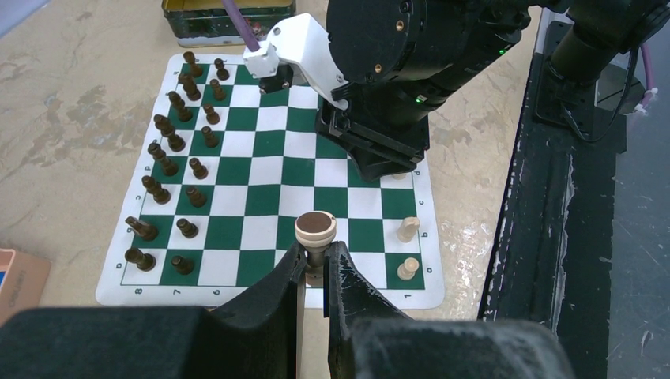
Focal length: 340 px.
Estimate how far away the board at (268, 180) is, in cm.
38.1
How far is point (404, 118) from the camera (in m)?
0.260
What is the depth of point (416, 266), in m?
0.311
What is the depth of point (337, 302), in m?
0.083
